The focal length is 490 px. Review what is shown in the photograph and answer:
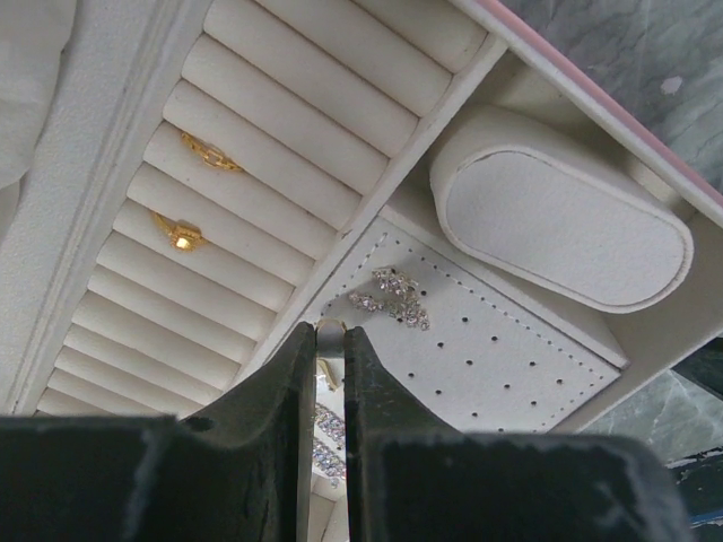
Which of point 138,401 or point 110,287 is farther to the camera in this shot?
point 138,401

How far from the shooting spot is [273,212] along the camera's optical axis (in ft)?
0.48

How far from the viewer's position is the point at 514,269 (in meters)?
0.13

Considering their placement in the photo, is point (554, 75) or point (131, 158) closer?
point (554, 75)

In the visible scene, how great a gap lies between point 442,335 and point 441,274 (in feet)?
0.07

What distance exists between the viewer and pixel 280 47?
0.12 m

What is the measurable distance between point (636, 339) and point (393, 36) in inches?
4.74

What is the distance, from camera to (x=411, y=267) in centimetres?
14.6

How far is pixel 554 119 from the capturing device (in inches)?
5.84

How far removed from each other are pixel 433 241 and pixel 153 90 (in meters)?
0.08

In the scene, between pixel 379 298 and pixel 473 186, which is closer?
pixel 473 186

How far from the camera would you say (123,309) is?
6.54 inches

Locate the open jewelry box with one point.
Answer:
(656, 181)

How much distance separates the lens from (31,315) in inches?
6.09

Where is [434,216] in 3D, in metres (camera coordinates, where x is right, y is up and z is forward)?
(0.021, 0.016, 0.142)

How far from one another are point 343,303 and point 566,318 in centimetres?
6.9

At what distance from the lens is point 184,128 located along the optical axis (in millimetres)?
134

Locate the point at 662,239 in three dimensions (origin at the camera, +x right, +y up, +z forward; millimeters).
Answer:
(78, 8, 126)
